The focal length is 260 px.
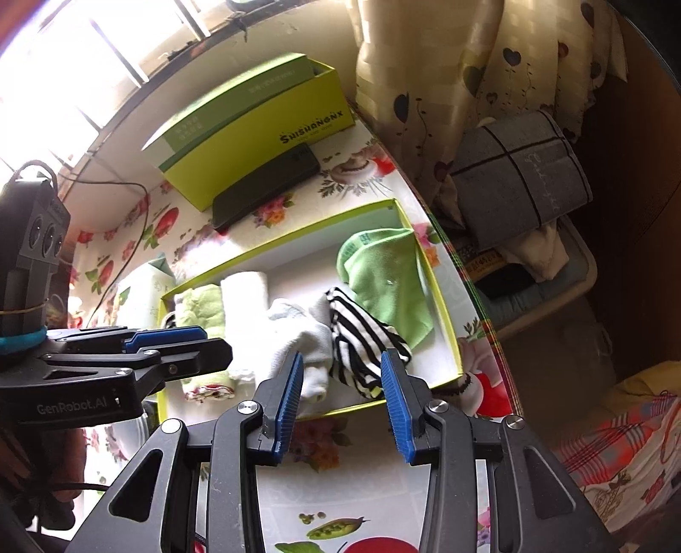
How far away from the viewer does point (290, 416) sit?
8.3 centimetres

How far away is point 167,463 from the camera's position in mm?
48

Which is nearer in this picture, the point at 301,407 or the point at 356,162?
the point at 301,407

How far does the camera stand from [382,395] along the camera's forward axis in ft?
0.55

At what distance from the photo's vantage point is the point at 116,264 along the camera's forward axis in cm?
42.5

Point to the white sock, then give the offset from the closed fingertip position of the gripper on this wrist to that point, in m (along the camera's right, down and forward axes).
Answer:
(294,336), offset (-0.030, -0.006, 0.034)

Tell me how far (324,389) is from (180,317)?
0.16 m

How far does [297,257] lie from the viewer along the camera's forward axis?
25.2cm

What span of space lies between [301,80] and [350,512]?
45.4cm

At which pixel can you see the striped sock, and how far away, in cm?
[362, 345], 16.8 cm

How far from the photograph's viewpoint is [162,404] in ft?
0.69

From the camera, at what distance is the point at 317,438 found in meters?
0.19

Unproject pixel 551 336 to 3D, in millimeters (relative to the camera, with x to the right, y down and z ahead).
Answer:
(683, 154, 633)

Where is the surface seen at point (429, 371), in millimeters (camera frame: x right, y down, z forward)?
(66, 61, 179)

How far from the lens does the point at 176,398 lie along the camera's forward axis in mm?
226

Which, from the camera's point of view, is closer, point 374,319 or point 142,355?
point 142,355

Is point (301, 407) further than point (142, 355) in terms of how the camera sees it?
Yes

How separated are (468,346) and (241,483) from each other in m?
0.18

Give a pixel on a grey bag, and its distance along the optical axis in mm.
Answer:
(519, 170), 377 mm

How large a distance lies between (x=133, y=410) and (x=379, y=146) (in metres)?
0.34
